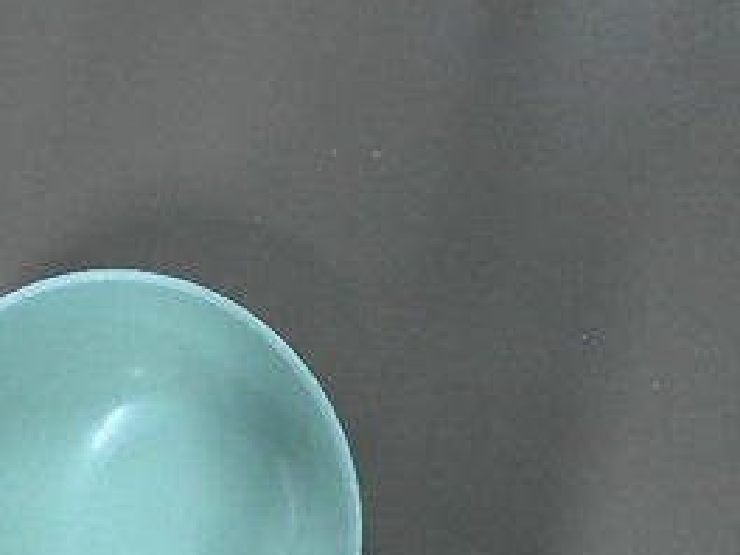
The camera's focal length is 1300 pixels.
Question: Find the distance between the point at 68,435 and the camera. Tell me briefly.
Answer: The distance from the camera to the point at 68,435 is 38.9 cm.

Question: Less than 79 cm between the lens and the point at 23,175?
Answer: Yes

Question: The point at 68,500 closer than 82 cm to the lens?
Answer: Yes

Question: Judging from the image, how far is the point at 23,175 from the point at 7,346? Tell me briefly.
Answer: A string stretched from the point at 23,175 to the point at 7,346 would measure 7.1 cm.

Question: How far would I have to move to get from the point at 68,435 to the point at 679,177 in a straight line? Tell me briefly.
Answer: Straight-line distance, the point at 68,435 to the point at 679,177: 19.5 cm.

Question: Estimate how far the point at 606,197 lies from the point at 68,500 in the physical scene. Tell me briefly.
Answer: distance from the point at 68,500 to the point at 606,197 is roughly 18.2 cm

